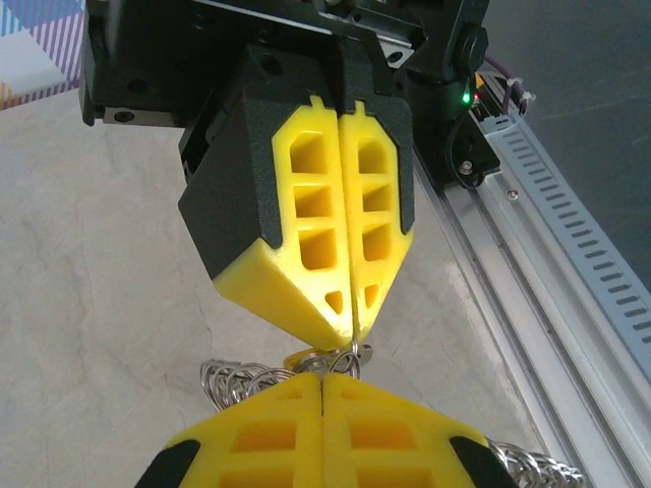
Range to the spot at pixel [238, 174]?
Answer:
0.093 m
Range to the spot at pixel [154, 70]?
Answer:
0.099 m
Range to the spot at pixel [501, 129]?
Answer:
0.426 m
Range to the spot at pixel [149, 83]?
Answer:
0.103 m
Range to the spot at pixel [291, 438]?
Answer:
0.071 m
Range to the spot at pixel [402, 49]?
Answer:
0.137 m
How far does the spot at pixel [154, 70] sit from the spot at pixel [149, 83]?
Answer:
0.005 m
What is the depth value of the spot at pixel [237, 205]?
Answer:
0.095 m
